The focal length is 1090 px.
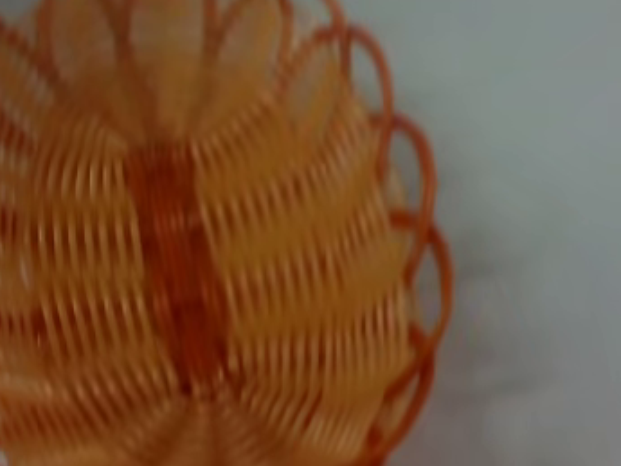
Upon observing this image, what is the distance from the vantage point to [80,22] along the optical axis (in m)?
0.299

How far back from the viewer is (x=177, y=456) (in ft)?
0.834

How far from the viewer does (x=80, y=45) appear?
0.982ft

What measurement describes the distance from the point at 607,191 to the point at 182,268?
119 millimetres

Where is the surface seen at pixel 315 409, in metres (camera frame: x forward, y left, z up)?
(0.258, -0.001, -0.041)

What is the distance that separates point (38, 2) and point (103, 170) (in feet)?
0.161

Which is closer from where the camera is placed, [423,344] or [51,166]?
[423,344]

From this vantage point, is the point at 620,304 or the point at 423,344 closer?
the point at 423,344

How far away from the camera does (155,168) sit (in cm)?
29.6

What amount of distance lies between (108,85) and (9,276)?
0.211ft

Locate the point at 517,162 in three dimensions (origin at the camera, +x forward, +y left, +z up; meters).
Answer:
(0.308, -0.058, 0.020)

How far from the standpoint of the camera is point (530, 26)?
33.3 cm

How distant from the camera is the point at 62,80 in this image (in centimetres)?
29.7

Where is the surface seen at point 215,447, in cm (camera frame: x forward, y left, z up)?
(25.6, 2.2, -5.0)

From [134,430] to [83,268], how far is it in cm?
4.6

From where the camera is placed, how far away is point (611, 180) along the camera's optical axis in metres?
0.305

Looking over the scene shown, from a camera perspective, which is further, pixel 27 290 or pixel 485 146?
pixel 485 146

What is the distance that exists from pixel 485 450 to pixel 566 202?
0.247ft

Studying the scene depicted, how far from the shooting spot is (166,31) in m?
0.305

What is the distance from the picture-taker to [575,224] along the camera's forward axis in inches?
11.74

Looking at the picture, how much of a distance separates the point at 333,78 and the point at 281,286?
57 millimetres
